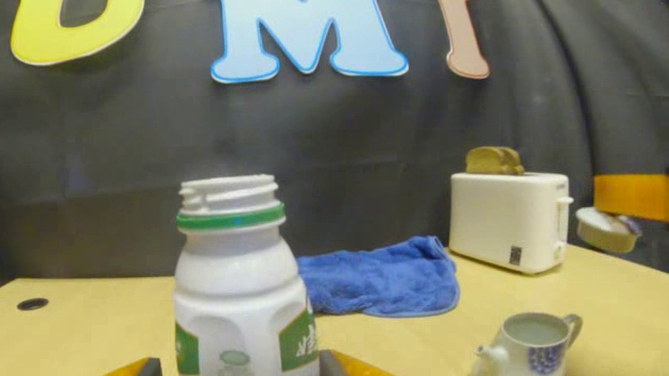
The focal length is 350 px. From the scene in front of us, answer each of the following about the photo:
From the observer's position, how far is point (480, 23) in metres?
0.692

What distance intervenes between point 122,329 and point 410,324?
348mm

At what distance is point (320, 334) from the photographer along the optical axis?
1.113ft

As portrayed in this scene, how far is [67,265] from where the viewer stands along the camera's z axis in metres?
0.459

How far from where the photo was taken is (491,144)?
69.6 centimetres

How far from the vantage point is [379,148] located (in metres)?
0.615

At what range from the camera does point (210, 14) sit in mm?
503

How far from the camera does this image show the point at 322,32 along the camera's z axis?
0.565 meters

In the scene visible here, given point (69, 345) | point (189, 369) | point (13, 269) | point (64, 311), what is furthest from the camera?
point (13, 269)

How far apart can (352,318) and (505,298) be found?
0.755ft

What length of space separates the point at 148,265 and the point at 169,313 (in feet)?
0.565

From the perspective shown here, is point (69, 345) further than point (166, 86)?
No

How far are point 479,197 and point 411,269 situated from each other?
228 millimetres

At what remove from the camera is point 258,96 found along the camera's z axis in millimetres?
538

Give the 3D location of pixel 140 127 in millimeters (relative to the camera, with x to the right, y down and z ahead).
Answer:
(-309, -120, 482)

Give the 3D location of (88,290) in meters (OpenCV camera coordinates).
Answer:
(-0.402, 0.197, 0.433)

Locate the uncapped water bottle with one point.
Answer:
(244, 344)

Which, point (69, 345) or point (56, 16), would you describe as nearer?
point (69, 345)
